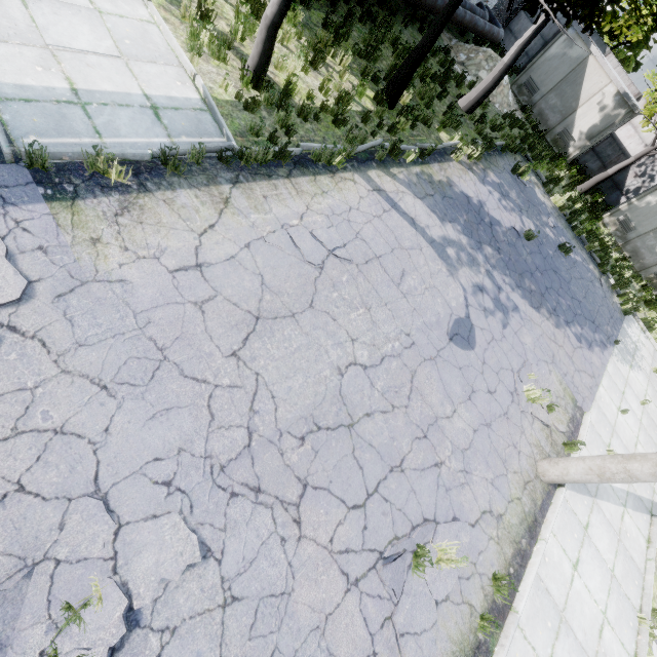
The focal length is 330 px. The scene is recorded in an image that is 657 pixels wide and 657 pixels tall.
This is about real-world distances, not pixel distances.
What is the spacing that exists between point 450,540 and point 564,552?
10.6 feet

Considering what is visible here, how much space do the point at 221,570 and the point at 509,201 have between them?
1365cm

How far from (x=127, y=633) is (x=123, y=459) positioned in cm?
152

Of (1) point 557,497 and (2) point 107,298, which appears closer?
(2) point 107,298

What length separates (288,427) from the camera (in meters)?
4.52

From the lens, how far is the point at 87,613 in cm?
292

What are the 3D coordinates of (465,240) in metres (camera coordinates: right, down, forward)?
(3.83, -2.45, 9.18)

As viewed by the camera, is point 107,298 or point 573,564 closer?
point 107,298

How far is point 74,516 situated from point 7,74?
18.4 ft

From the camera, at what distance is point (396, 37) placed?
11.5m

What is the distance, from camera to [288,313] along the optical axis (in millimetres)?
5227

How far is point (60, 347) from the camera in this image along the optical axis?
11.6 ft

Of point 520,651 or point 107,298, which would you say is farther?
point 520,651

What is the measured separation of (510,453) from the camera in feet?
22.2

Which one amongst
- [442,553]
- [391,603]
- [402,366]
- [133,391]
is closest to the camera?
[133,391]

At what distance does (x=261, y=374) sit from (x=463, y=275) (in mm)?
6160

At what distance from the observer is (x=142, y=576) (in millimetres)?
3188

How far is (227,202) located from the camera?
5.42 meters

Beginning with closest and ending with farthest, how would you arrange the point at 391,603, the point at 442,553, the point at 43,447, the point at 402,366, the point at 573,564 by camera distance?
the point at 43,447, the point at 391,603, the point at 442,553, the point at 402,366, the point at 573,564

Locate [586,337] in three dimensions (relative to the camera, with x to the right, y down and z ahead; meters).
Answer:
(8.68, 0.29, 11.05)

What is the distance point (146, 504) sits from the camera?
135 inches

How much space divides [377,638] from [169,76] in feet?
30.0

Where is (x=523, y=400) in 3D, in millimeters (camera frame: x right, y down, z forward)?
(4525, 1683, 7641)
